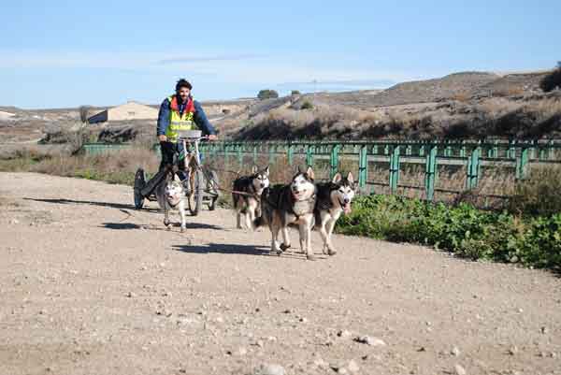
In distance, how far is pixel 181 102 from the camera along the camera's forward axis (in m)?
12.4

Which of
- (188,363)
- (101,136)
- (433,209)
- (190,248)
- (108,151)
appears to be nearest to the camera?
(188,363)

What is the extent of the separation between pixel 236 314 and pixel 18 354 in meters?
1.86

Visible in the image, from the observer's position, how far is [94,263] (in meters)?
8.51

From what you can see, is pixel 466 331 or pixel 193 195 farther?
pixel 193 195

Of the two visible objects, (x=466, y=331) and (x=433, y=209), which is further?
(x=433, y=209)

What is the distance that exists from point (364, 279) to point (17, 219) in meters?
8.02

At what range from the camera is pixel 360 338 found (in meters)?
5.21

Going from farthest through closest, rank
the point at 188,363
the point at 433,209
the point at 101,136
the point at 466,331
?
the point at 101,136 > the point at 433,209 > the point at 466,331 > the point at 188,363

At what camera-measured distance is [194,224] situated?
1231 cm

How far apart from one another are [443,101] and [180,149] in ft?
151

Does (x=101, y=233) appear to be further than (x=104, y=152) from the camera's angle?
No

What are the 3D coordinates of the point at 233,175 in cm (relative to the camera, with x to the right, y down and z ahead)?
(-134, -35, 1925)

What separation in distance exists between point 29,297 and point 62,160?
102 ft

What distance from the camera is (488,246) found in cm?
921

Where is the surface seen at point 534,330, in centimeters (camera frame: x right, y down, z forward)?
(210, 118, 561)

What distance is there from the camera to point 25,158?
4481 cm

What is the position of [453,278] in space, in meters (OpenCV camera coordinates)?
(1.99, 1.05, 7.81)

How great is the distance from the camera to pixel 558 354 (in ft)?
16.3

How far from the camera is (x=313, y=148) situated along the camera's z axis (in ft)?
66.5

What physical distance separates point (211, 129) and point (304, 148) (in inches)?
325

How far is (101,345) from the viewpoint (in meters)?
5.09

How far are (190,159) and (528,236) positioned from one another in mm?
6028
